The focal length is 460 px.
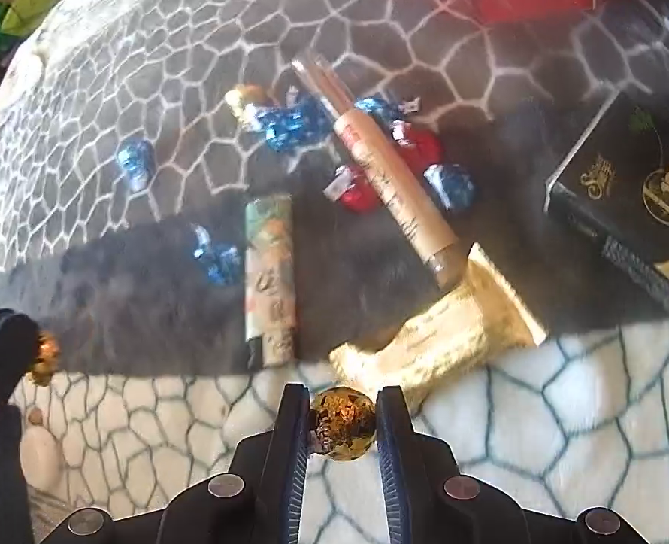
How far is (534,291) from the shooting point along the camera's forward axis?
0.519ft

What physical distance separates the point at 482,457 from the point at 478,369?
0.108ft

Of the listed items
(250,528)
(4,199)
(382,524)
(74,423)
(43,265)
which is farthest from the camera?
(4,199)

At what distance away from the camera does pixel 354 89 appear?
0.705ft

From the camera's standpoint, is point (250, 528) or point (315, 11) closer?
point (250, 528)

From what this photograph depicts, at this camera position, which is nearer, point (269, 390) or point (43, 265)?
point (269, 390)

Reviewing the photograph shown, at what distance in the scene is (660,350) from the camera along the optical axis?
0.133 metres

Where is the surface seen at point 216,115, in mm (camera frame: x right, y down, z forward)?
(-70, -93, 258)

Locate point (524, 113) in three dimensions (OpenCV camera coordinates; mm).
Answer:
(78, -66, 172)

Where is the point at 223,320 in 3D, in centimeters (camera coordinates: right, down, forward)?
(-5.4, 2.4, 22.1)

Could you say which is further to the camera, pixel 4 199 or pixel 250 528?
pixel 4 199

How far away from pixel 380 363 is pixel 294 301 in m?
0.053

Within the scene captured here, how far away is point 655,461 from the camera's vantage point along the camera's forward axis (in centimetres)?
12.5

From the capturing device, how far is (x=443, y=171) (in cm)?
16.6

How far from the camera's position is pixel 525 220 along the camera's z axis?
0.539ft

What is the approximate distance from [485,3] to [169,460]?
0.873 feet

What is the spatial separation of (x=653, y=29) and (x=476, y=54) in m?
0.089

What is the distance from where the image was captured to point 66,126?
14.01 inches

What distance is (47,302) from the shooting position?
0.307 meters

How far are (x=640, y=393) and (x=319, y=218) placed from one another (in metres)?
0.153

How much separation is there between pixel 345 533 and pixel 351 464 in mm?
31

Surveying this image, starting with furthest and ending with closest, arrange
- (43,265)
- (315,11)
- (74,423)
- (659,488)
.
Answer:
1. (43,265)
2. (74,423)
3. (315,11)
4. (659,488)

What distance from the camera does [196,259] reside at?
0.238m
